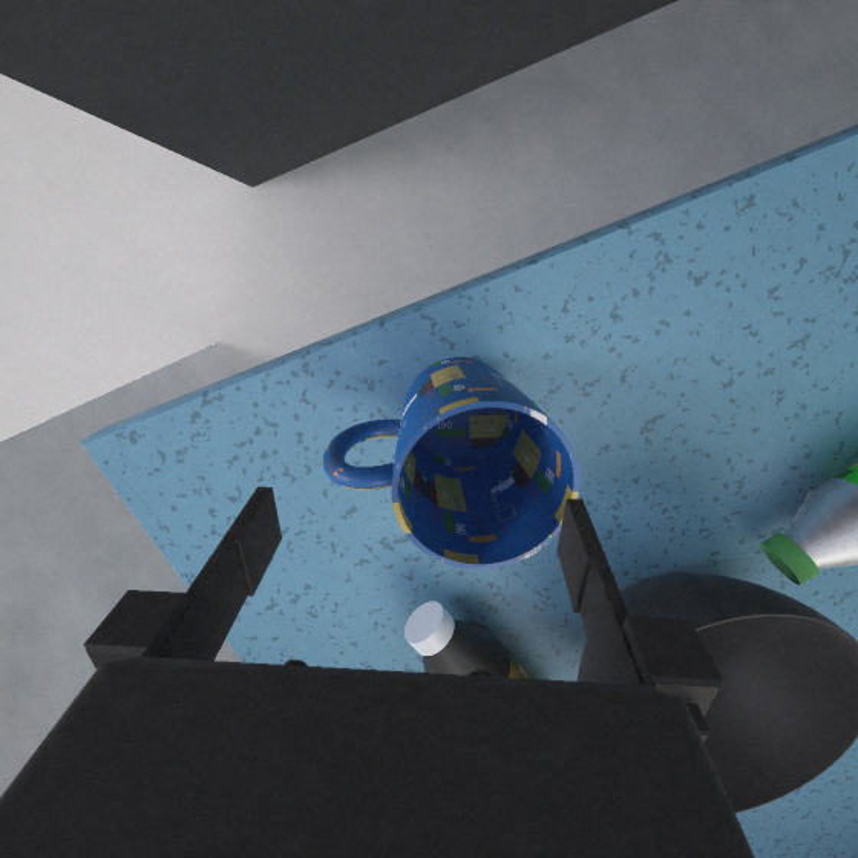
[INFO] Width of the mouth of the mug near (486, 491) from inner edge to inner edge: 0.07m
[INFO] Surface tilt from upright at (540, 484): 2°
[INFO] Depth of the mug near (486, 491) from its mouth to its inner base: 0.09m
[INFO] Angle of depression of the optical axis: 69°
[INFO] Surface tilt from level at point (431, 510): 88°
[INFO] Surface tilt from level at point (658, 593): 65°
